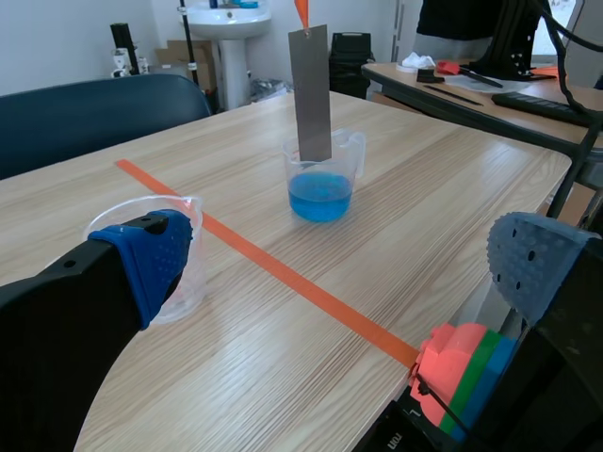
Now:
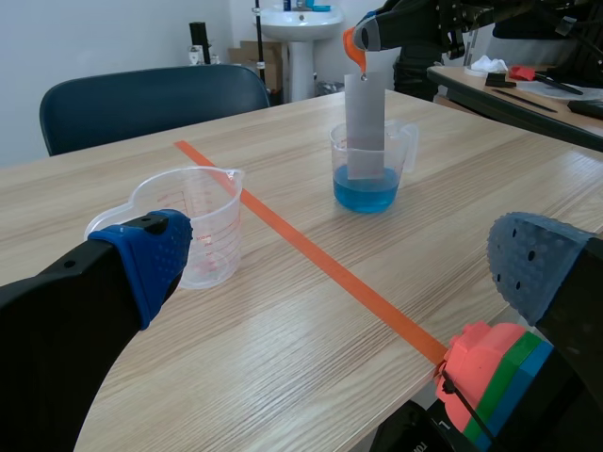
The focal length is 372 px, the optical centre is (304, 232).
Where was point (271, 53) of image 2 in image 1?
[202, 52]
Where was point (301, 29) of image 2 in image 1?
[231, 27]
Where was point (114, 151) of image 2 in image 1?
[47, 176]
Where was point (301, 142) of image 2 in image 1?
[249, 152]
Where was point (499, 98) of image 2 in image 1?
[431, 94]
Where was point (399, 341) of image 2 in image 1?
[372, 349]
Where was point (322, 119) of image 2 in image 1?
[266, 125]
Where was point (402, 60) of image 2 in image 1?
[334, 55]
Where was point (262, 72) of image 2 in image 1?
[194, 73]
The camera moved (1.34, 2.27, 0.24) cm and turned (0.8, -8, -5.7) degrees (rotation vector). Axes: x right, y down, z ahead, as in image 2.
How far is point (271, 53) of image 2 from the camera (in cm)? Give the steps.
Same point in image 1: (202, 52)
Lens distortion: small
With the camera's turn undone = (202, 52) rotated by (-0.8, 8, 5.7) degrees = (274, 56)
Shift in x = 274 - 271 = 3 px, too small to triangulate
Estimated depth ≈ 250.7 cm
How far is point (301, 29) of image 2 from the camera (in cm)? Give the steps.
Same point in image 1: (231, 27)
Lens distortion: small
With the camera's turn undone = (231, 27) rotated by (-0.8, 8, 5.7) degrees = (304, 33)
Shift in y = 33 - 29 = 4 px, too small to triangulate
Estimated depth ≈ 223.4 cm
